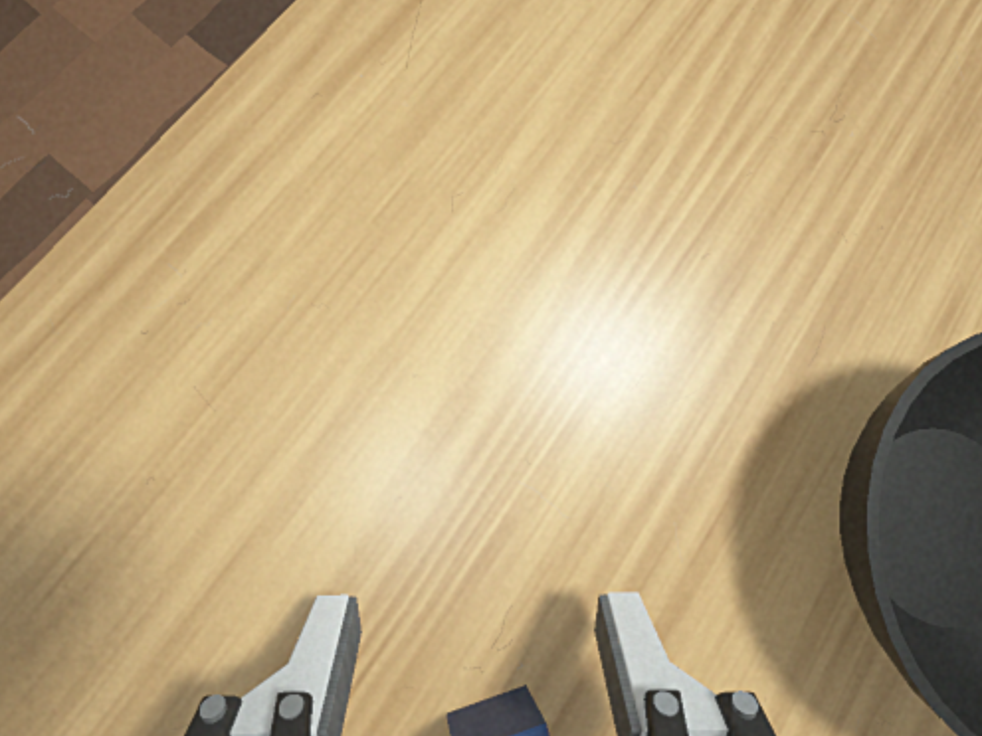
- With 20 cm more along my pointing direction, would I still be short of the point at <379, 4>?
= No
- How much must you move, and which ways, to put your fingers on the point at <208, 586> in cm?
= left 6.7, up 0.3, forward 0.5
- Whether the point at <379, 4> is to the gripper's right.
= No
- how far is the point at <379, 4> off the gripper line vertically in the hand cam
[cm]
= up 13.6
